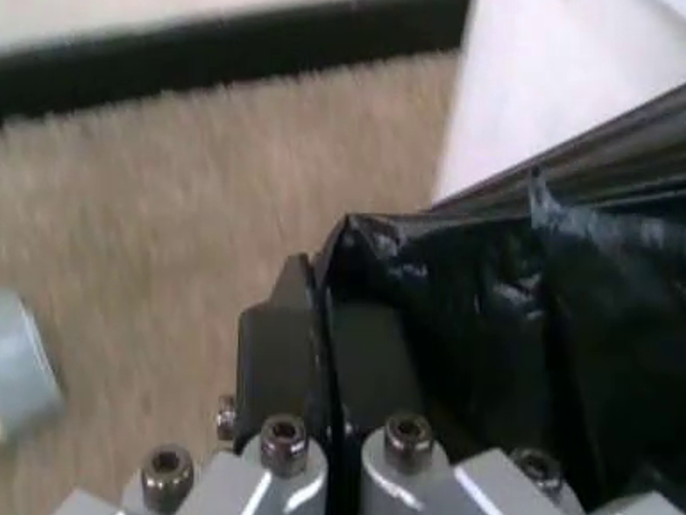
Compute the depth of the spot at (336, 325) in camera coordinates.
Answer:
117 mm
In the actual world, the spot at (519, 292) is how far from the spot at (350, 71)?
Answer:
402 mm
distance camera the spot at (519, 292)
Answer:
124 mm
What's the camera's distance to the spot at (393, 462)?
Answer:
89 mm
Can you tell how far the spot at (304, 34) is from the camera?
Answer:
475 mm
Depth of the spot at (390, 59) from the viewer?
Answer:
514 mm
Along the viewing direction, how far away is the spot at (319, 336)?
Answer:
115 mm
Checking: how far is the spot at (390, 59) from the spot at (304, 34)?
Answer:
81 mm
